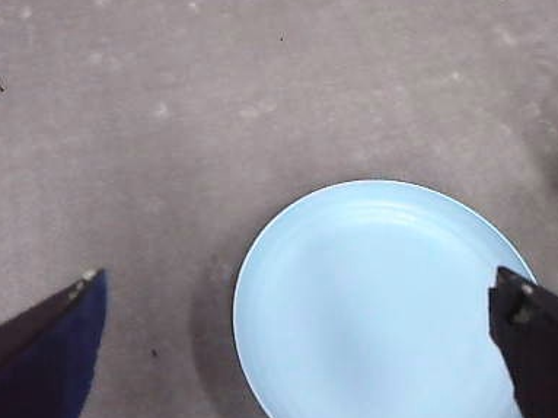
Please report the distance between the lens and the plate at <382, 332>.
Approx. 44.0 cm
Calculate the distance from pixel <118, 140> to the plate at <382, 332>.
Approx. 24.9 cm
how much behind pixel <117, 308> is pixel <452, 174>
Approx. 7.2 cm
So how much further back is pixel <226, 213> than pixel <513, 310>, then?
Approx. 36.7 cm
